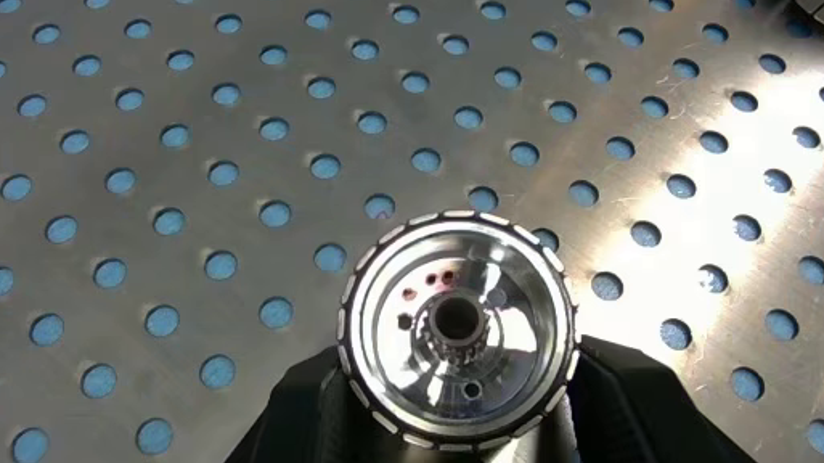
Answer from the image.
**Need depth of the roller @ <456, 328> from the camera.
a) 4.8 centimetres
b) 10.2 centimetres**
b)

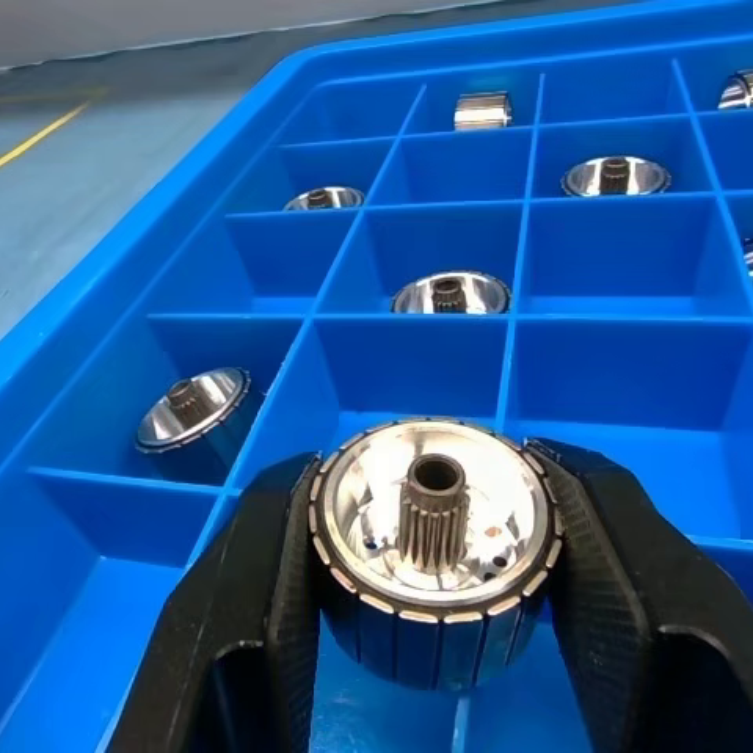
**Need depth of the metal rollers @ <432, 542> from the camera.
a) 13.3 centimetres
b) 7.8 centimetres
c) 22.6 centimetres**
b)

